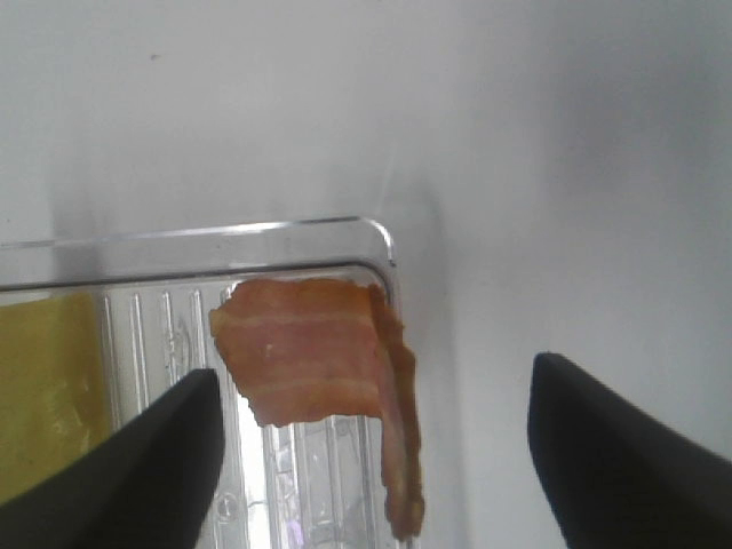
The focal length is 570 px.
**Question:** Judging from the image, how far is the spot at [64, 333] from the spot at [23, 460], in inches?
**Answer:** 1.6 inches

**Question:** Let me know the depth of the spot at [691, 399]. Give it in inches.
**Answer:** 7.1 inches

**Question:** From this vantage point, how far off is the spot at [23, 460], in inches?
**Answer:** 6.7 inches

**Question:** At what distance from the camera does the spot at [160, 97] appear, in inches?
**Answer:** 7.6 inches

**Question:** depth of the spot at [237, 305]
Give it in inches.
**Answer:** 7.4 inches

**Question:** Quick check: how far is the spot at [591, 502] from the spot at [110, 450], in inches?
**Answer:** 3.0 inches

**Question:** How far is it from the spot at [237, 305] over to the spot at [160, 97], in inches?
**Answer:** 2.9 inches

